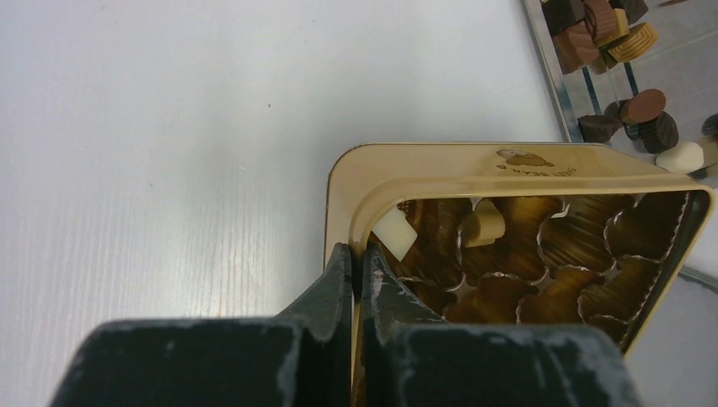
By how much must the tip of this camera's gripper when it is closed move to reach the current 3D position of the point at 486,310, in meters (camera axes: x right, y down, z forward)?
(0.073, 0.043, 0.064)

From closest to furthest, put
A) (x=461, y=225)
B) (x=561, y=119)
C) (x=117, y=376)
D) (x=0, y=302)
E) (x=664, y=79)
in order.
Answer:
(x=117, y=376) < (x=461, y=225) < (x=0, y=302) < (x=561, y=119) < (x=664, y=79)

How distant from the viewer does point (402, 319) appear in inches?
2.98

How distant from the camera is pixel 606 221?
190mm

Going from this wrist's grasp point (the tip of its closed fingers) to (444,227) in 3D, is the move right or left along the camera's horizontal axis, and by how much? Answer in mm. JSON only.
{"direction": "right", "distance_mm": 46}

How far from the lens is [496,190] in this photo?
137mm

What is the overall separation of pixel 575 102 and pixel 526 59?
56 mm

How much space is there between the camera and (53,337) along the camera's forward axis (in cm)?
23.2

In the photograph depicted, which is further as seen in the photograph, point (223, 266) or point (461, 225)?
point (223, 266)

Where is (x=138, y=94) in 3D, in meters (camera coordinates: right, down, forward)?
(-0.154, -0.075, 0.246)

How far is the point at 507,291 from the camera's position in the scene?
212 mm

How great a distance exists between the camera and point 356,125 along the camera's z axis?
0.274 metres

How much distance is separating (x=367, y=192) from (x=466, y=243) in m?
0.087

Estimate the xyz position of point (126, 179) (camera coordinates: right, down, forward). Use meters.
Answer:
(-0.159, -0.017, 0.243)

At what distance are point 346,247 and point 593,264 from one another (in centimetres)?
14.3

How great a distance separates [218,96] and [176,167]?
0.057m

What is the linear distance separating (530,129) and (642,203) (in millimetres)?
139

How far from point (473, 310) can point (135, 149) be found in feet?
0.794

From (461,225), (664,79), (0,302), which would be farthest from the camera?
(664,79)

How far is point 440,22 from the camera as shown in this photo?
0.291 meters

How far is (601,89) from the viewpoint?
12.43 inches

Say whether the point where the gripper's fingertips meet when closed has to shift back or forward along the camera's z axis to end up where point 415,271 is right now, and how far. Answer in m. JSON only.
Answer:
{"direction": "forward", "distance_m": 0.060}

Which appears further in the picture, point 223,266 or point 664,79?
point 664,79

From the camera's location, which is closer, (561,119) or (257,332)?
(257,332)

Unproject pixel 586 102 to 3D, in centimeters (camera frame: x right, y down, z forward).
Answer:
(19.1, -8.8, 31.2)

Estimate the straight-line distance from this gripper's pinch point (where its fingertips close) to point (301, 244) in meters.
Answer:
0.123

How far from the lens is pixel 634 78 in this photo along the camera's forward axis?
0.322 metres
